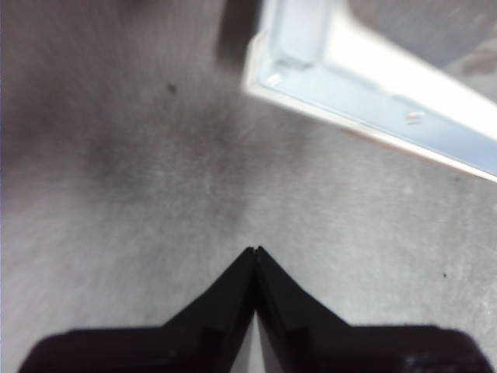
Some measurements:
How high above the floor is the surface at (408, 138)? About 1.6 in
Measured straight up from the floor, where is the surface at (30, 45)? About 0.0 in
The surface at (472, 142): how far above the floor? About 1.8 in
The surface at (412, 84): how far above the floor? About 1.7 in
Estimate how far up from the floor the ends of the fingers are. About 1.8 in
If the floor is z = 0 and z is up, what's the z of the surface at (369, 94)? About 1.6 in
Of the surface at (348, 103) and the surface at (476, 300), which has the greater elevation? The surface at (348, 103)
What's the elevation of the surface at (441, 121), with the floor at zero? About 1.8 in
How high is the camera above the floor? About 5.8 in
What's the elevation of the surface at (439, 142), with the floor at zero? About 1.7 in
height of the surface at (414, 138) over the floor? About 1.6 in
